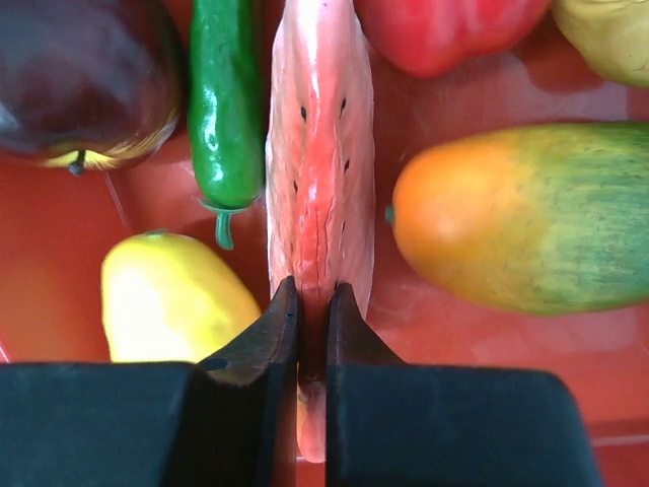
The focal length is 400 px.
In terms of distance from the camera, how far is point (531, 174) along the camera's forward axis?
10.9 cm

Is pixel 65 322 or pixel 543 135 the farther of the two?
pixel 65 322

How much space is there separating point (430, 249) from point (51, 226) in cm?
15.4

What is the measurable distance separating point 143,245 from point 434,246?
0.372 feet

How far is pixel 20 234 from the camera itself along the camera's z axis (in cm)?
15.3

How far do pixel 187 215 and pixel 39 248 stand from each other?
0.201 ft

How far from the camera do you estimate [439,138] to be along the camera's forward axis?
162mm

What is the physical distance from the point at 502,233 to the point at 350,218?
0.151ft

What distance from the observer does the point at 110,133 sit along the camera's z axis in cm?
12.8

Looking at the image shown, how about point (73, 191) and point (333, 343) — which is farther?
point (73, 191)

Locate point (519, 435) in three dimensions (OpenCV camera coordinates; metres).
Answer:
(0.014, 0.015, 0.030)

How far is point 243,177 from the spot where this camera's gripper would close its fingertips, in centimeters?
5.2

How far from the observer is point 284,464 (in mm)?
75

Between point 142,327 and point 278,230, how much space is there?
6.4 centimetres

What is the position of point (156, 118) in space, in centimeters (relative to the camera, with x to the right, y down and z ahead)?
(-6.0, -4.2, 13.6)

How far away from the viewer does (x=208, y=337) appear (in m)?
0.151

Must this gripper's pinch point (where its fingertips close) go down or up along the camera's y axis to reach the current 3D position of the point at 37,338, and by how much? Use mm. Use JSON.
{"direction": "down", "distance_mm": 19}

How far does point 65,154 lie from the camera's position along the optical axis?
13.2cm

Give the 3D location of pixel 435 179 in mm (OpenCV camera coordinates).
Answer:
(32, -19, 124)

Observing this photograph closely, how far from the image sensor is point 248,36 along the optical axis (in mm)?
142

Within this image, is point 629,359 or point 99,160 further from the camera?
point 629,359

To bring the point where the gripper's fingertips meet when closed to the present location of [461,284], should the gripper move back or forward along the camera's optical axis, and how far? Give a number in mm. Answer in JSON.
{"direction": "back", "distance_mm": 20}

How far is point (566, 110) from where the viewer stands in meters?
0.150

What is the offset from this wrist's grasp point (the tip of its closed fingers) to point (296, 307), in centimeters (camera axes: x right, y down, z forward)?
(-0.5, 0.1, -3.5)

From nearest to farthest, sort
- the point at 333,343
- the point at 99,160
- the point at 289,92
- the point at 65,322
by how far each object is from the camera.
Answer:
1. the point at 333,343
2. the point at 289,92
3. the point at 99,160
4. the point at 65,322

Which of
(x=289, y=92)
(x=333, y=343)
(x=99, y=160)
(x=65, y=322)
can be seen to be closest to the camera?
(x=333, y=343)

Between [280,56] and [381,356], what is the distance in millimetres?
87
